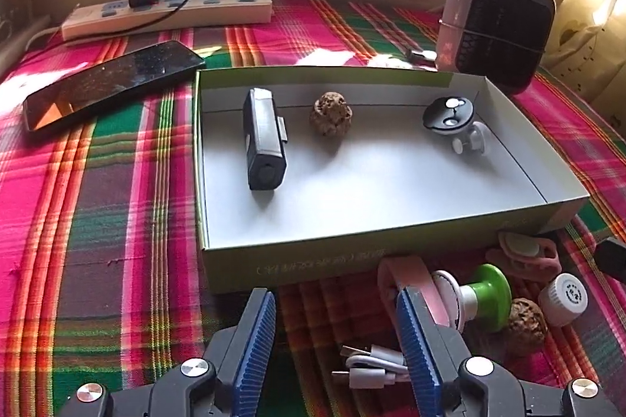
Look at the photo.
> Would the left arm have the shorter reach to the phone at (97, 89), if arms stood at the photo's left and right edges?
yes
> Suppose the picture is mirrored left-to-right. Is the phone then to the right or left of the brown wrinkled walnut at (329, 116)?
right
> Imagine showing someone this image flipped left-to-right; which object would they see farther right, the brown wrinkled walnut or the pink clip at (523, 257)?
the brown wrinkled walnut
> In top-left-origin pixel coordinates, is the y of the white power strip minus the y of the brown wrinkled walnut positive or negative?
negative
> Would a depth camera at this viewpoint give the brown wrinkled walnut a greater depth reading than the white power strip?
no
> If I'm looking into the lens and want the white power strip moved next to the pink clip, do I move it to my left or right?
left
